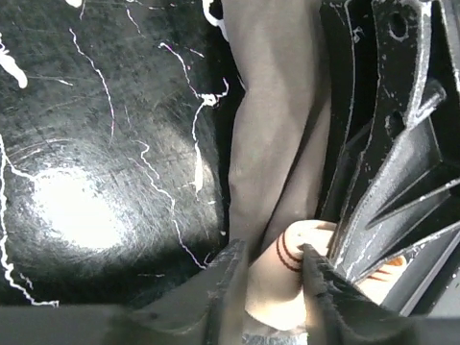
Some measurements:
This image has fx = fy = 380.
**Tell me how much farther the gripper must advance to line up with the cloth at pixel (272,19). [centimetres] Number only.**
7.6

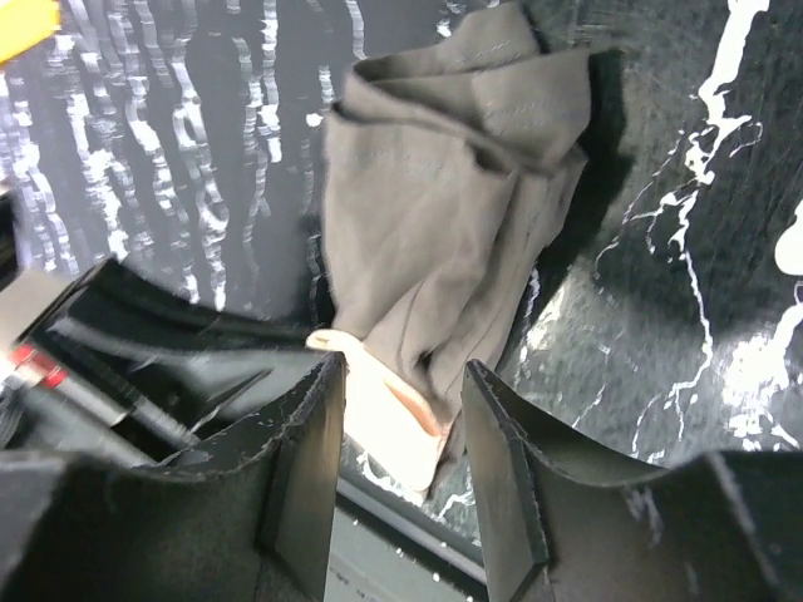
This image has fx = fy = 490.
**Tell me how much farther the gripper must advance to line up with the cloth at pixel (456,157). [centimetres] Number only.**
5.6

